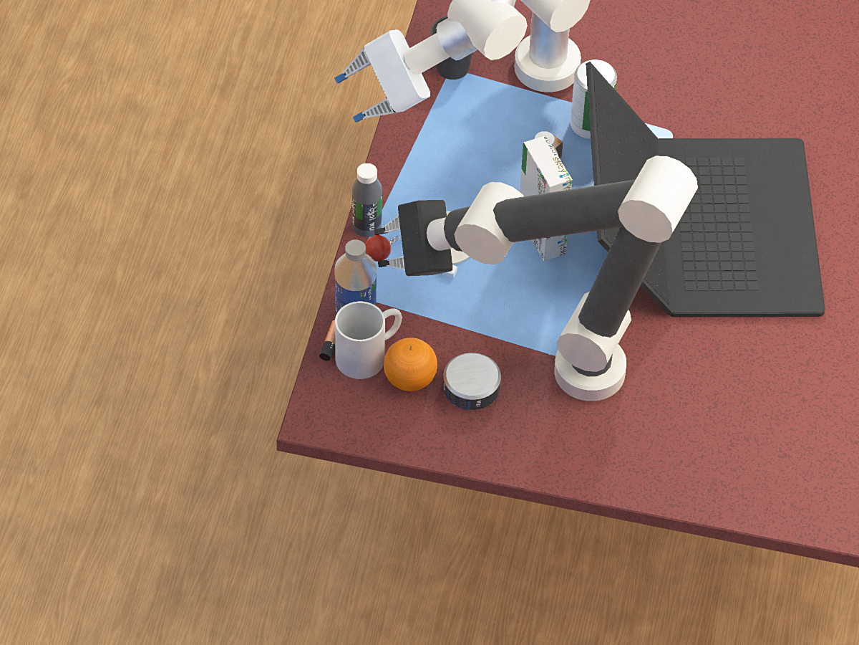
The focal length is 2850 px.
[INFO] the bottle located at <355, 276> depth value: 4.19 meters
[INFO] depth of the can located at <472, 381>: 4.19 meters
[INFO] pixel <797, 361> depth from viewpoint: 4.27 meters
